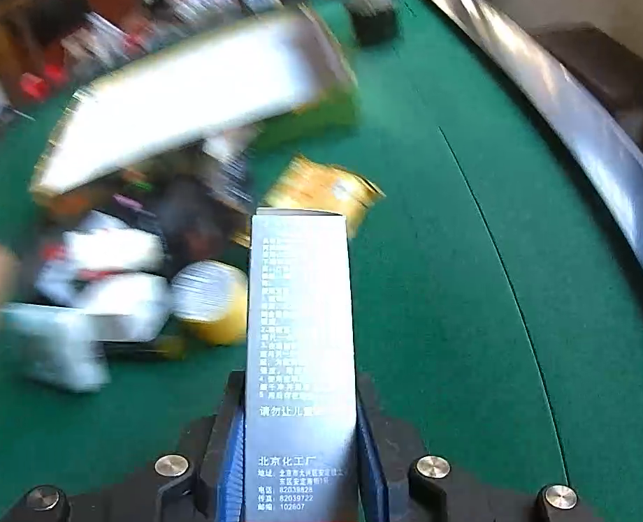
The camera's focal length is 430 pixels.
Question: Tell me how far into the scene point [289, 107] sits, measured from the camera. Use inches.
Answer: 12.9 in

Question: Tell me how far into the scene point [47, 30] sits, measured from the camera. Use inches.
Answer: 71.5 in

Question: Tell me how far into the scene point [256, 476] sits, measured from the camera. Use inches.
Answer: 3.5 in

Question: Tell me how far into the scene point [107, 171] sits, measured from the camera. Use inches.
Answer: 13.8 in

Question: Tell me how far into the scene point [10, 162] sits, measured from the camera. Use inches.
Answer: 20.5 in

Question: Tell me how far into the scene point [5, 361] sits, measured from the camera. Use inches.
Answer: 11.2 in

